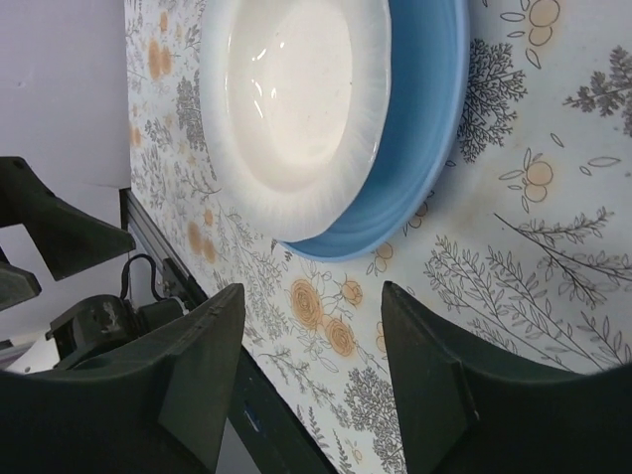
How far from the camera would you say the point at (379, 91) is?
16.2 centimeters.
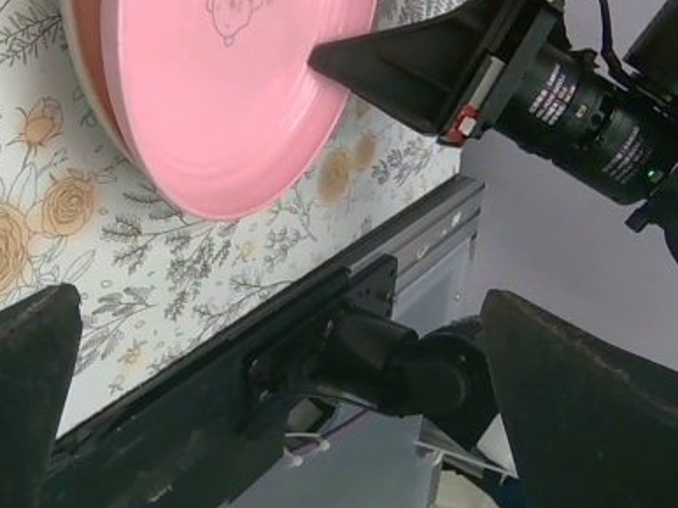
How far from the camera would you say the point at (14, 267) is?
27.2 centimeters.
